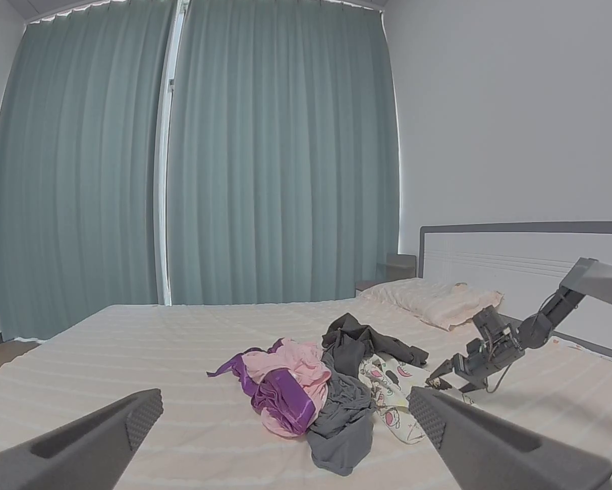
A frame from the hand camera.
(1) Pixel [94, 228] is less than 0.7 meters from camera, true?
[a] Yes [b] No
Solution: [b]
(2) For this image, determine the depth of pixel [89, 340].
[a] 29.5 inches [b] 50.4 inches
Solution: [a]
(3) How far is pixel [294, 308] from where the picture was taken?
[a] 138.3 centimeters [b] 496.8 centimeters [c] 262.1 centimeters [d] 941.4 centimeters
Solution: [a]
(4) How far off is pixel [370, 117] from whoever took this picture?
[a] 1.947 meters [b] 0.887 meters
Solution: [a]
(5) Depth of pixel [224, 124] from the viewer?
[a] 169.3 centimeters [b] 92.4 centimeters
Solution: [a]
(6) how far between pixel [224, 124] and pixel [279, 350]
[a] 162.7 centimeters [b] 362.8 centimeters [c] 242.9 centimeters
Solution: [a]
